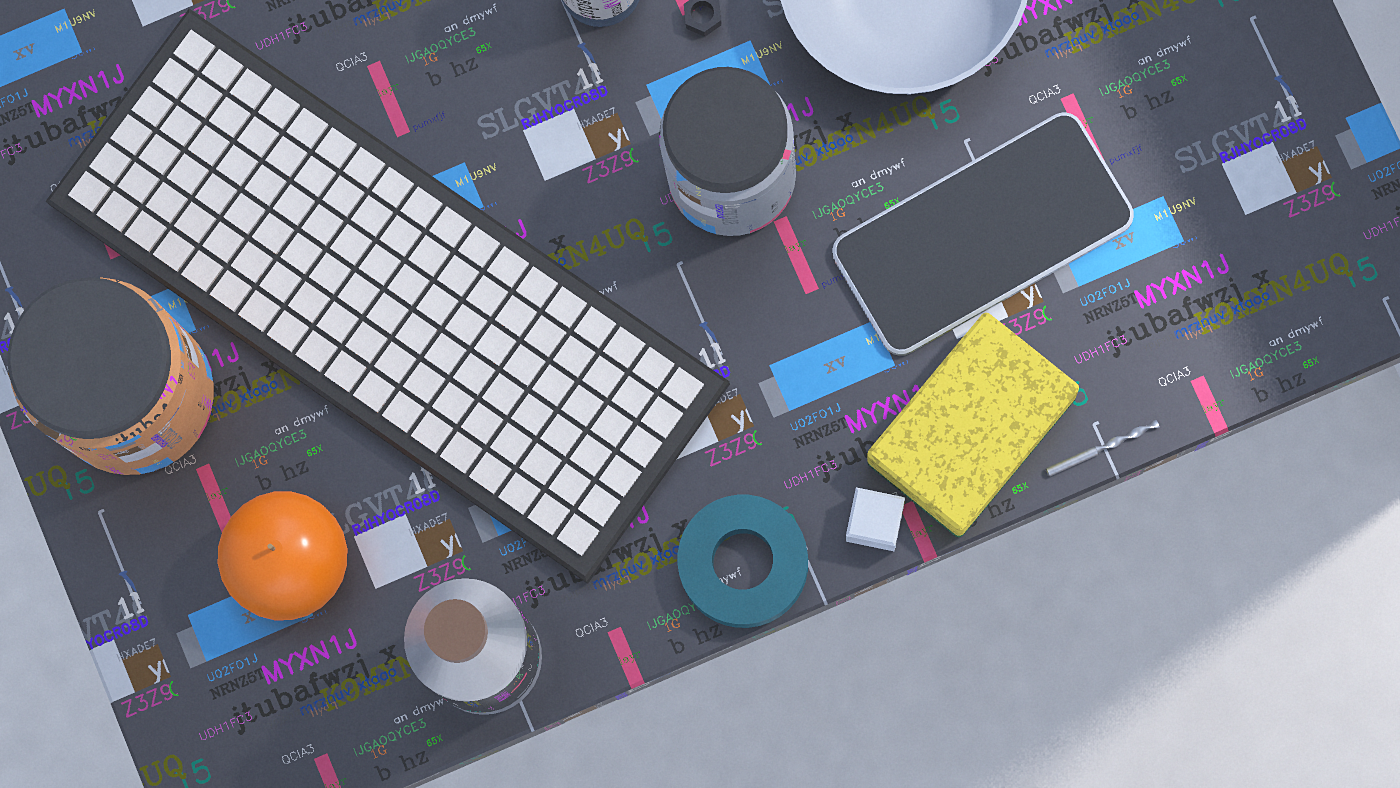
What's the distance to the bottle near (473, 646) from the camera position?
Approximately 1.74 m
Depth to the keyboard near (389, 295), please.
Approximately 1.90 m
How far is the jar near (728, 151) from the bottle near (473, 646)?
Approximately 0.28 m
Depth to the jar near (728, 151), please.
Approximately 1.81 m
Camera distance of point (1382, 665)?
Approximately 2.56 m
